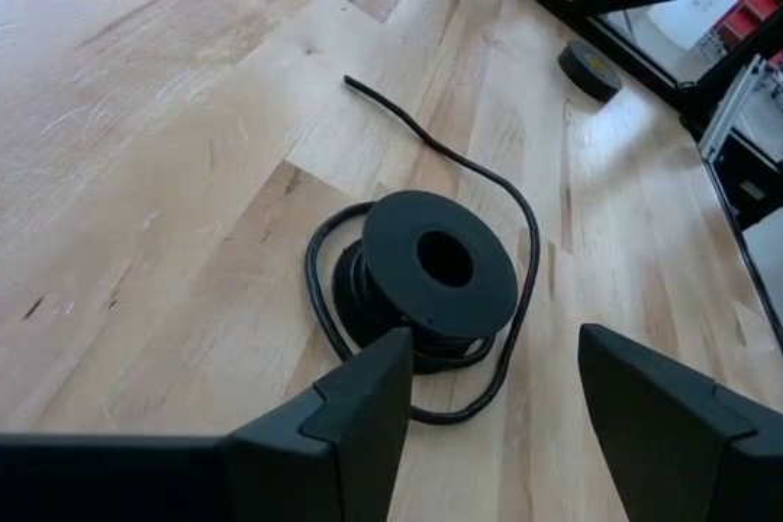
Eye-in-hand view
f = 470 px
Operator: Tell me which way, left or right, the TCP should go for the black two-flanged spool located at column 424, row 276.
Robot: left
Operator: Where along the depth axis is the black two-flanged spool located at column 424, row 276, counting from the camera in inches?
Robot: 6.7
